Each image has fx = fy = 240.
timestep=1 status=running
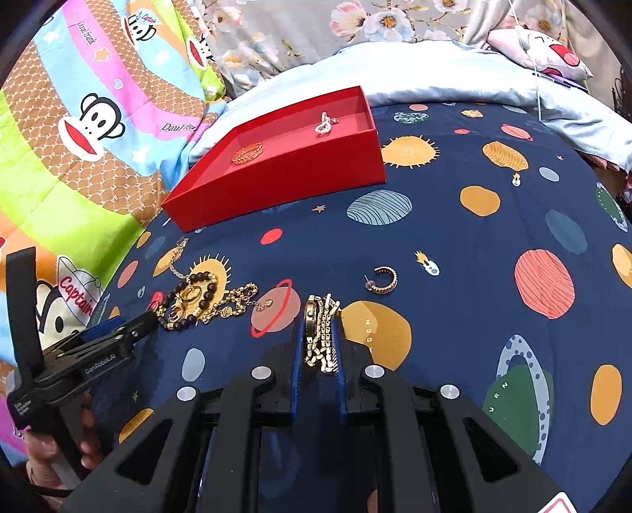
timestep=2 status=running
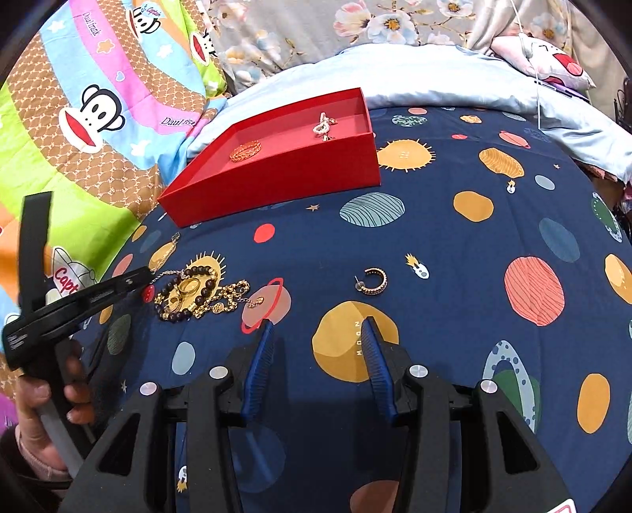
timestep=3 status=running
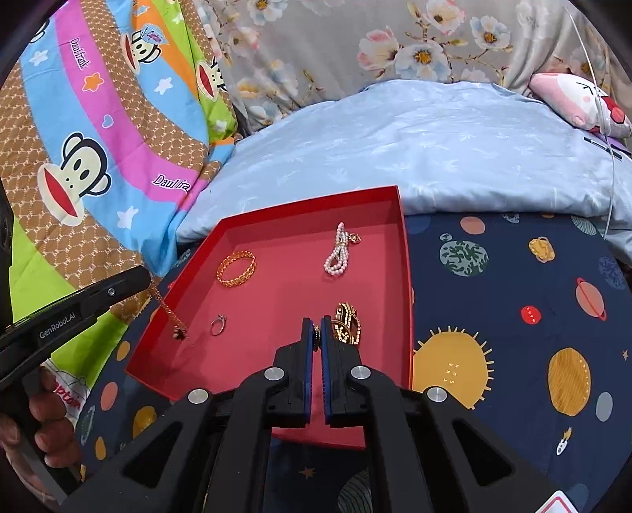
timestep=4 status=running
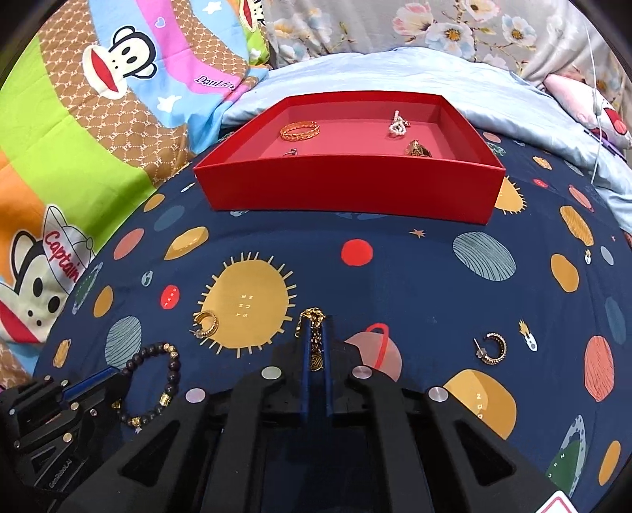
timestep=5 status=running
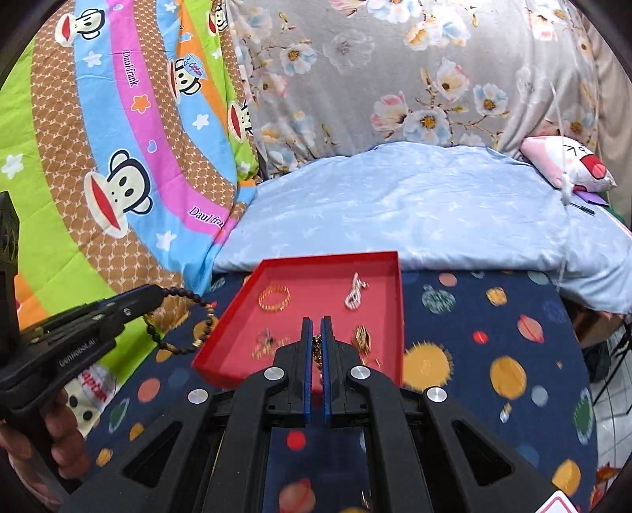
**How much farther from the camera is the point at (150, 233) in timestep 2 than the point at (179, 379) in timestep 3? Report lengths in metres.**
0.104 m

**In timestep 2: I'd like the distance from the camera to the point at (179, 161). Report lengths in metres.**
0.444 m

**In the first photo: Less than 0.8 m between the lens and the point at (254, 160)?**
yes

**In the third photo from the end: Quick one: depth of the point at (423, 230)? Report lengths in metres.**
0.251 m

